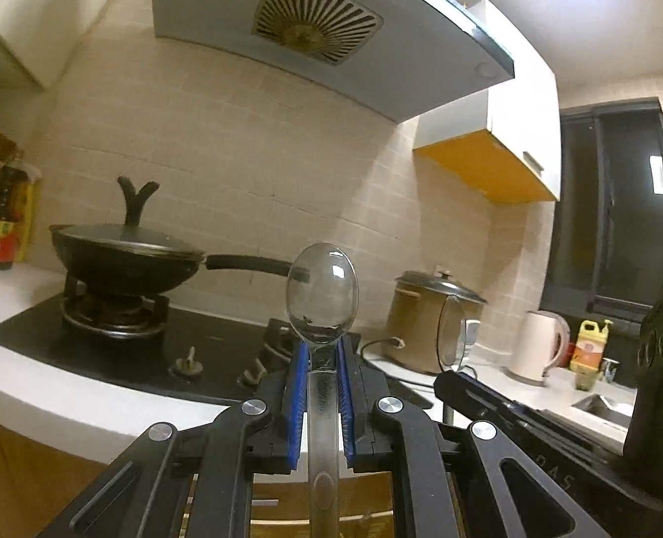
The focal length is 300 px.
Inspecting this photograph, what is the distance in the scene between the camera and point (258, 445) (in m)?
0.07

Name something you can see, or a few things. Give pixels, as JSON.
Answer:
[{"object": "spoon", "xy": [322, 293]}]

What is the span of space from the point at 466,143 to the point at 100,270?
99.2 cm

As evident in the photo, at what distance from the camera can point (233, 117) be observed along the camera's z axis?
0.76m

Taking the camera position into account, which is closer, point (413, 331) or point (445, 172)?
point (413, 331)

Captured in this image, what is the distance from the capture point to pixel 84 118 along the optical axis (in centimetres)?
56.2

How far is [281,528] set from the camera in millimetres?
138

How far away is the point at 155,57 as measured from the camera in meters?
0.62

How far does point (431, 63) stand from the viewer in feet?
2.03

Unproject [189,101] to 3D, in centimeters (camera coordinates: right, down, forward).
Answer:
(-39.8, -47.7, 69.5)

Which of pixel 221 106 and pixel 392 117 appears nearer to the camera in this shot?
pixel 221 106

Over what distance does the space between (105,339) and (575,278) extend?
169.4 cm

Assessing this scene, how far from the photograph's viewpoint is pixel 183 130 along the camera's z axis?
27.68 inches

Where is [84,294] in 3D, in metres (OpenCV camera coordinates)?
(-0.457, 0.046, 0.424)

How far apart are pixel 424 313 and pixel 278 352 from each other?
37.1 cm

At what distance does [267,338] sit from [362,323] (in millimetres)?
474

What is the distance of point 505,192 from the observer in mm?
1089

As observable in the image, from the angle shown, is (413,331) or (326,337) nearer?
(326,337)
